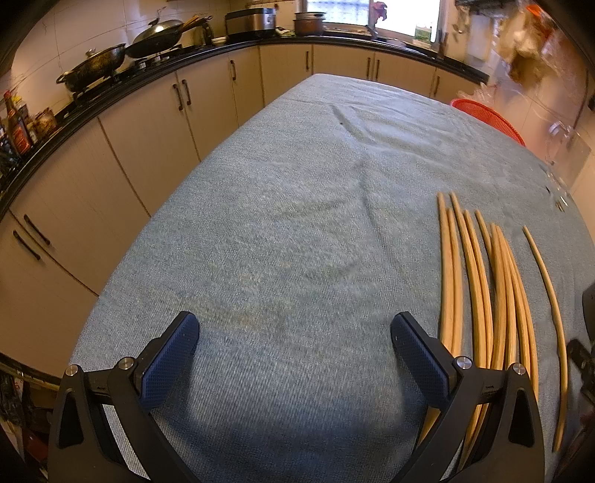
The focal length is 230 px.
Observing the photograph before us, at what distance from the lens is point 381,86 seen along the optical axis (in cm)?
36.8

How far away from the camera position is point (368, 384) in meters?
0.091

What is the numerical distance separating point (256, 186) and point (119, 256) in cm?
81.9

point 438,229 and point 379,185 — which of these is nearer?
point 438,229

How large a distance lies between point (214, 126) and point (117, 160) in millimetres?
593

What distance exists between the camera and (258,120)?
0.240 meters

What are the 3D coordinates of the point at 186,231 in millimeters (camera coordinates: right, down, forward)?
(-74, -11, 143)

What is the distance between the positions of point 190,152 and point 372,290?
41.99 inches

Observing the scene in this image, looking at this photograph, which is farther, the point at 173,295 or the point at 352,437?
the point at 173,295

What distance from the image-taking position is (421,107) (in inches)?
12.28

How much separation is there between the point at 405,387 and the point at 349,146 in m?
0.205

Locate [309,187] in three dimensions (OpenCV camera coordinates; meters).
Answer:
(0.011, -0.045, 0.168)

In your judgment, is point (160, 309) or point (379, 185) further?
point (379, 185)

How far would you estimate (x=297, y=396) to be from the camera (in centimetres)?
8.9

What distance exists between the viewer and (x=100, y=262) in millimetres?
590

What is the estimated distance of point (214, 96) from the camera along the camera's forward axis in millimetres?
910

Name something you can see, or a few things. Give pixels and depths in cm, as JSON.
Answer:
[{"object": "blue-grey tablecloth", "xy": [290, 230], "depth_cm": 14.4}]

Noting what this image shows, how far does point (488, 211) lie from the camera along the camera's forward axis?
0.160m
